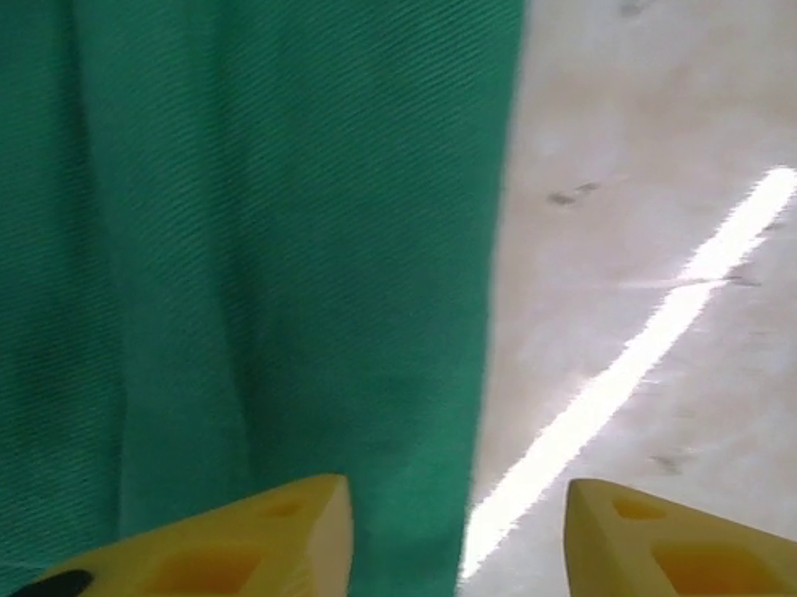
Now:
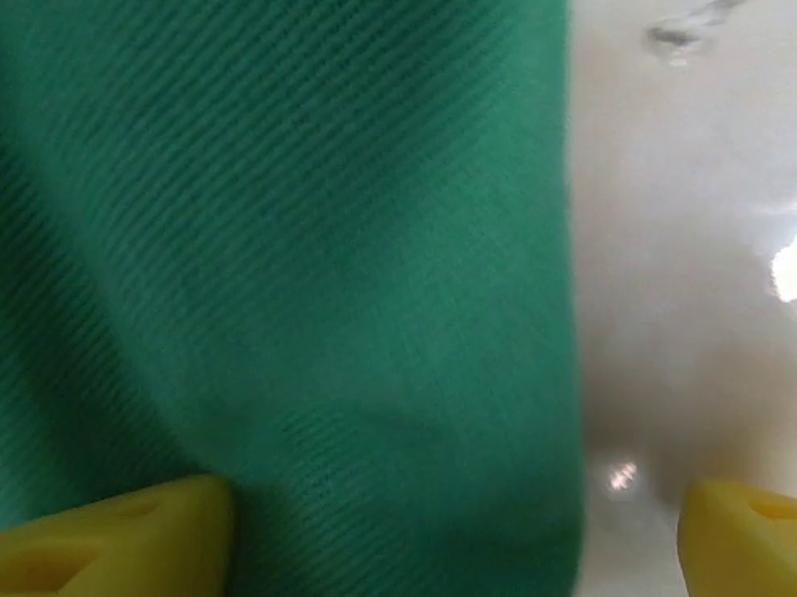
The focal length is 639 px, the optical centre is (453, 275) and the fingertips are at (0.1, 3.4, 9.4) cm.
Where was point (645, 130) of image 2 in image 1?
[546, 240]
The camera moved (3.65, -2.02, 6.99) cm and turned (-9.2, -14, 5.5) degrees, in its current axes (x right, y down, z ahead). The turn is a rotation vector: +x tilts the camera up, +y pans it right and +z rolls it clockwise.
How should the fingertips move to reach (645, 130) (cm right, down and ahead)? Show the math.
In image 1: (546, 240)
Lens distortion: small
Corrected for the turn = (546, 240) rotated by (9.2, 14, -5.5) degrees = (710, 111)
Disparity in x = 710 - 645 = 65 px
Pixels from centre = 710 - 453 = 257 px
Depth = (focal length * move right - pixels from centre * move ahead) / disparity = (639 * 3.65 - 257 * 6.99) / 65 = (2332.35 - 1796.43) / 65 = 535.92 / 65 = 8.2 cm
Right of the camera = (x - centre x) * depth / focal length = (645 - 453) * 8.2 / 639 = 2.5 cm
Down from the camera = (y - centre y) * depth / focal length = (130 - 275) * 8.2 / 639 = -1.9 cm
Offset = (right, down, depth) - fingertips = (2.5, -1.9, 8.2) - (0.1, 3.4, 9.4) = (2.4, -5.3, -1.2) cm
If I closed now, would that point be between the fingertips? no
